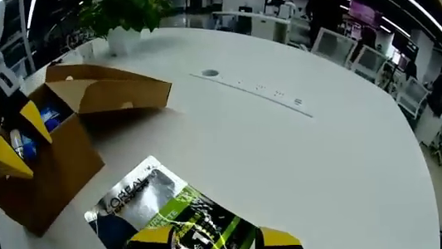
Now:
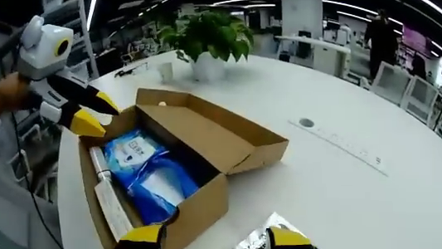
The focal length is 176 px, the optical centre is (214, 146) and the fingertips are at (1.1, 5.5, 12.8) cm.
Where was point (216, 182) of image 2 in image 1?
[70, 123]
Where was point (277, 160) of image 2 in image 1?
[162, 106]
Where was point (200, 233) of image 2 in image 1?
[78, 187]
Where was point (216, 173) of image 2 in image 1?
[73, 116]
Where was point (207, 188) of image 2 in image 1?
[61, 131]
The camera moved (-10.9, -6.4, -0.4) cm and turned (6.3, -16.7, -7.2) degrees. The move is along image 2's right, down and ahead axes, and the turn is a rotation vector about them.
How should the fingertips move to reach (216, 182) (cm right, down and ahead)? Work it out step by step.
In image 1: (70, 123)
Lens distortion: too large to triangulate
Depth by eye ≈ 18.3 cm
Right of the camera = (x − centre x) × depth ÷ focal length = (216 − 214) × 18.3 ÷ 176 = 0.2 cm
Down from the camera = (y − centre y) × depth ÷ focal length = (182 − 146) × 18.3 ÷ 176 = 3.7 cm
From the fingertips = (right, down, depth) − fingertips = (0.2, 3.7, 18.3) − (1.1, 5.5, 12.8) = (-0.9, -1.8, 5.5) cm
Between the fingers? no
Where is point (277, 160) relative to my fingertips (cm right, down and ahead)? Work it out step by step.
In image 1: (162, 106)
Lens distortion: too large to triangulate
Depth by eye ≈ 29.0 cm
Right of the camera ≈ 10.9 cm
Down from the camera ≈ 2.5 cm
From the fingertips = (right, down, depth) − fingertips = (10.9, 2.5, 29.0) − (1.1, 5.5, 12.8) = (9.8, -3.0, 16.2) cm
Between the fingers? no
